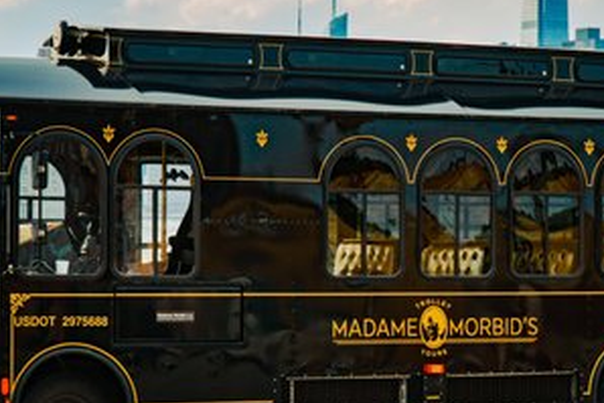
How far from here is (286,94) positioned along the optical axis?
17.4 m

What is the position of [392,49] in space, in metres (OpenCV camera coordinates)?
(0.73, -1.23, 17.91)

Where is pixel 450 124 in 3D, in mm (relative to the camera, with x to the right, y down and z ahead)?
(1205, -623, 17966)

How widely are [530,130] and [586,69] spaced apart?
0.87 meters

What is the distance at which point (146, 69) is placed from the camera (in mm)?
16886

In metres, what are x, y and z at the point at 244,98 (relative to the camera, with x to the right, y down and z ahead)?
(-0.44, -0.80, 17.13)

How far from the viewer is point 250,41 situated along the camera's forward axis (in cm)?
1724

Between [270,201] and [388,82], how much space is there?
1540 millimetres

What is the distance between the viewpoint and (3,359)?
15.9 m

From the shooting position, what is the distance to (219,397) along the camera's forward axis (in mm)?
16798

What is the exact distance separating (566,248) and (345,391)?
2435 millimetres

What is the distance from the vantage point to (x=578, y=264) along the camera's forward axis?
60.5ft

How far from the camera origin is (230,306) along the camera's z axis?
55.3 ft

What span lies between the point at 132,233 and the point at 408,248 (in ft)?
7.79

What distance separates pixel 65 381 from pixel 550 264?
439 centimetres

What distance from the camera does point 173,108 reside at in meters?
16.8

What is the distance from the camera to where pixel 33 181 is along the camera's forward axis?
16.3 m

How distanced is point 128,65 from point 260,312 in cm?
213
